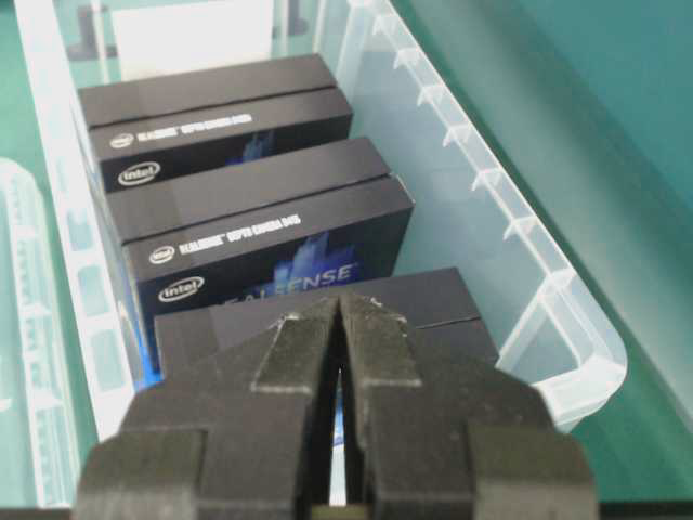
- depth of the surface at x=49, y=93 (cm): 30.2
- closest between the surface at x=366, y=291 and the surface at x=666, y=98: surface at x=366, y=291
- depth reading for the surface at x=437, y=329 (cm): 30.4
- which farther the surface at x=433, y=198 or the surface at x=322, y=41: surface at x=322, y=41
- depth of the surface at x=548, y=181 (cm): 52.7
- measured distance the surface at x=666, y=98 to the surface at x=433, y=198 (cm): 18.1
